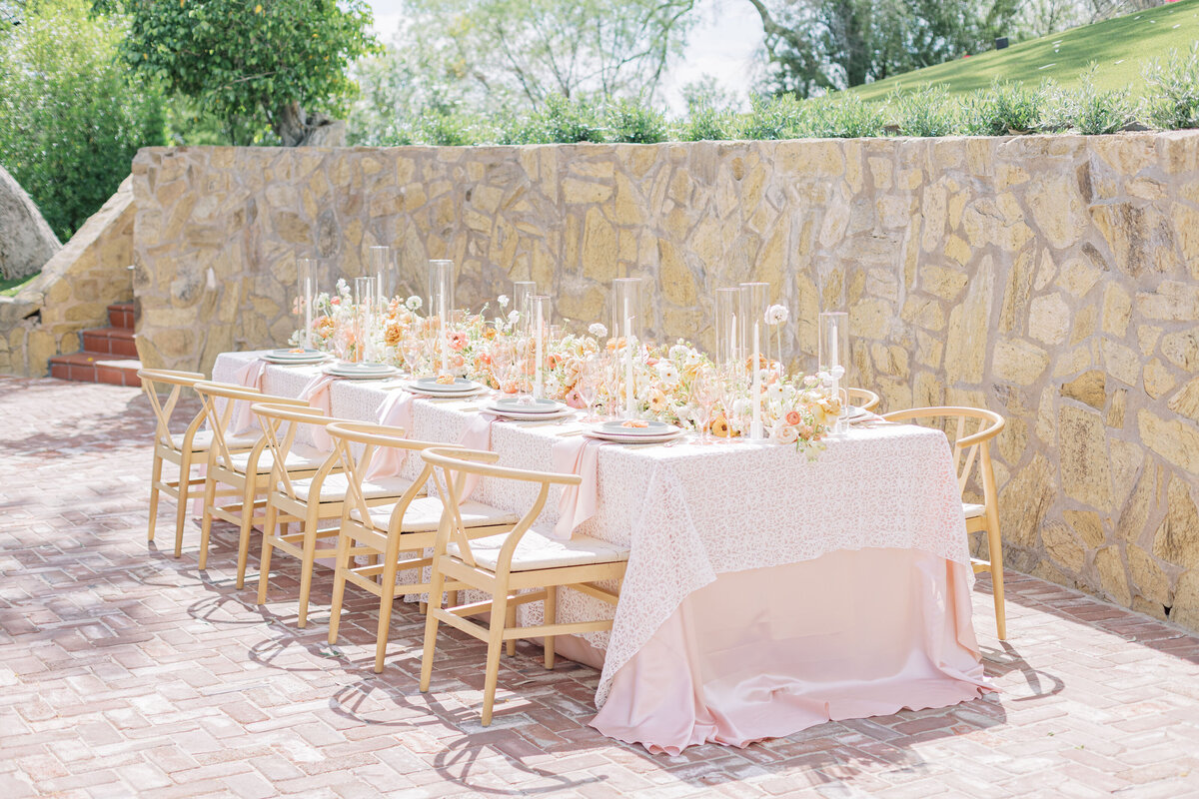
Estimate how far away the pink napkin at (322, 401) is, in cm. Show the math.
Edges: (321, 373), (317, 448)
Physical size ≈ 35.4 cm
Size in pixels = √((321 - 317)² + (448 - 373)²) = 75 px
Focal length ≈ 1290 px
Depth = focal length × physical size / size in pixels = 1290 × 35.4 / 75 = 608.9 cm
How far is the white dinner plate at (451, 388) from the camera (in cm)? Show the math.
Edges: (406, 386), (484, 387)
Physical size ≈ 33.7 cm
Size in pixels = √((484 - 406)² + (387 - 386)²) = 78 px
Depth = focal length × physical size / size in pixels = 1290 × 33.7 / 78 = 557.3 cm
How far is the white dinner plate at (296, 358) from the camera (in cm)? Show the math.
Edges: (260, 357), (331, 357)
Physical size ≈ 36.7 cm
Size in pixels = 331 - 260 = 71 px
Depth = focal length × physical size / size in pixels = 1290 × 36.7 / 71 = 666.8 cm
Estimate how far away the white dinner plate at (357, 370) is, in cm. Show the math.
Edges: (322, 370), (401, 370)
Physical size ≈ 37.4 cm
Size in pixels = 401 - 322 = 79 px
Depth = focal length × physical size / size in pixels = 1290 × 37.4 / 79 = 610.7 cm
